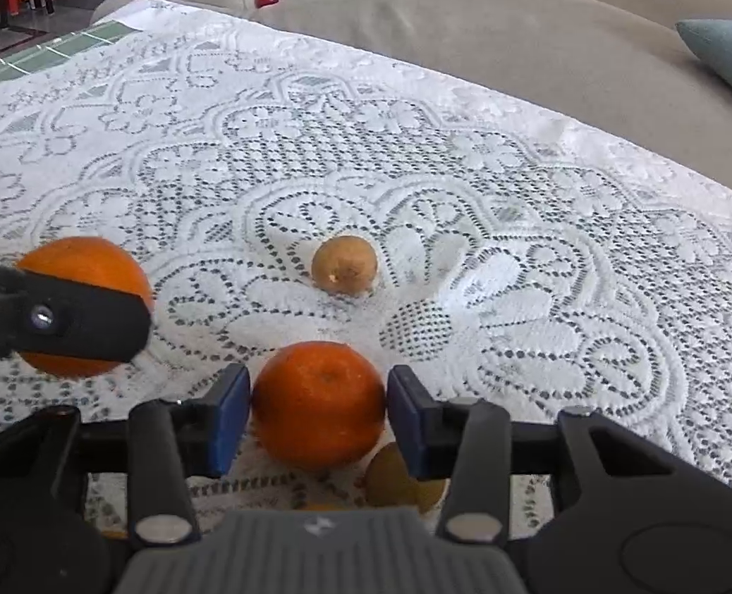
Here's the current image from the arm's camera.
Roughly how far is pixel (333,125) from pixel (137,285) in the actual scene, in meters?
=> about 0.242 meters
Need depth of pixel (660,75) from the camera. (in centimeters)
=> about 50.5 centimeters
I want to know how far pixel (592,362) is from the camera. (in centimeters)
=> about 21.8 centimeters
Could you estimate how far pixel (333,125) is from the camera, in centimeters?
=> about 35.0 centimeters
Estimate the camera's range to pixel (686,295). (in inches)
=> about 10.1 inches
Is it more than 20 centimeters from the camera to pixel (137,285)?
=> no
